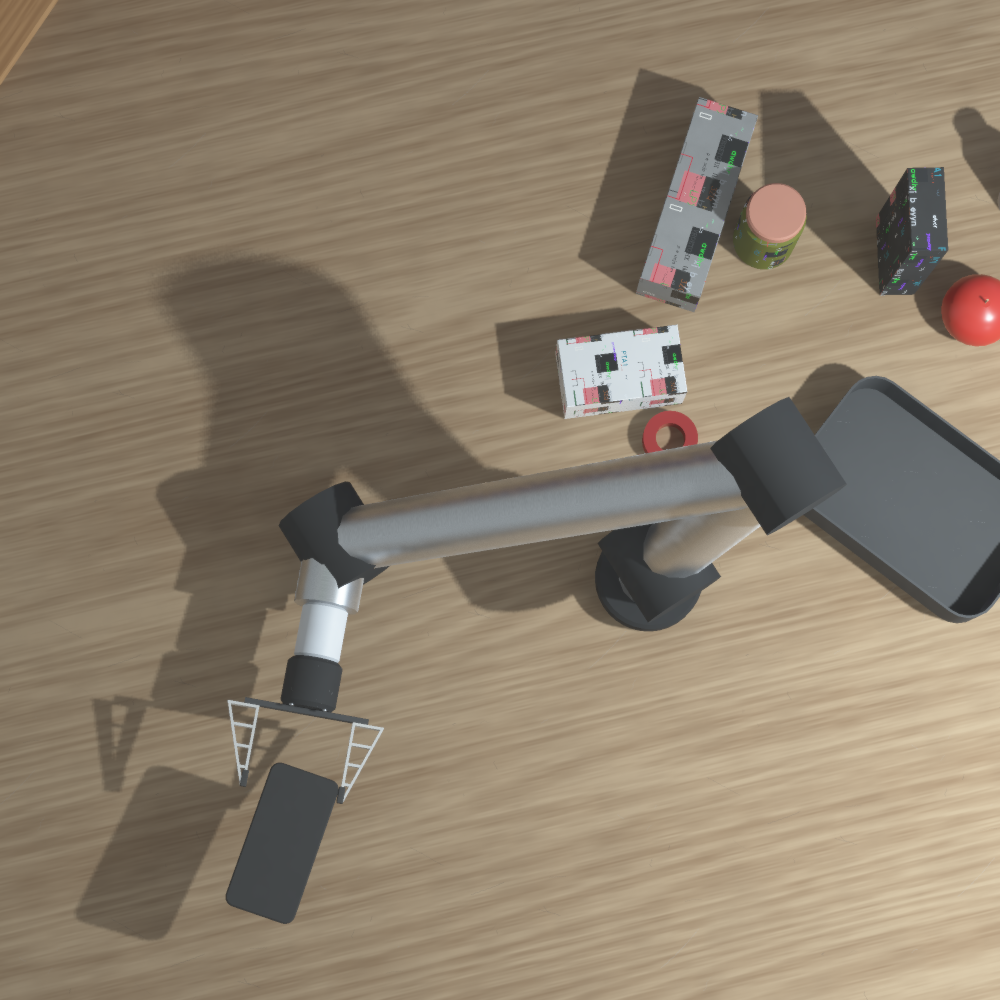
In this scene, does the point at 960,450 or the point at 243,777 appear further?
the point at 960,450

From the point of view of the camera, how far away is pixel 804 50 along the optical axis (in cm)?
247.1

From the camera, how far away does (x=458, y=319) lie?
242.0 cm

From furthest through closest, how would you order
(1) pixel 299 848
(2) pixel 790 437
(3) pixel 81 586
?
(3) pixel 81 586
(1) pixel 299 848
(2) pixel 790 437

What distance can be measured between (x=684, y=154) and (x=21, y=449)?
78.3 cm

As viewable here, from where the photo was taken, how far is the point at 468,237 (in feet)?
7.987

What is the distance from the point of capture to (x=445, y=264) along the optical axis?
243.0 centimetres

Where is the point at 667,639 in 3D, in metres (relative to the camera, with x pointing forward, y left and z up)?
(2.367, -0.179, -0.149)

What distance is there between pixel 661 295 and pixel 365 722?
1.850 feet

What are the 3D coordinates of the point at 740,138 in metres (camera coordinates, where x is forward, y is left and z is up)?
(2.380, -0.259, 0.389)

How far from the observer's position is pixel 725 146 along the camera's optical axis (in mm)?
2379

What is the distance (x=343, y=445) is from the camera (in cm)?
239.7

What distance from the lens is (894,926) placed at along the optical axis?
7.619 feet

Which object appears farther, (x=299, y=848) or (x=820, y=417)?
(x=820, y=417)

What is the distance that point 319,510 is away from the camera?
226.5 centimetres

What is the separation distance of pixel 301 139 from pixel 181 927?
86.5 centimetres

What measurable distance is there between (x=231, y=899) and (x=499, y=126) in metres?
0.891
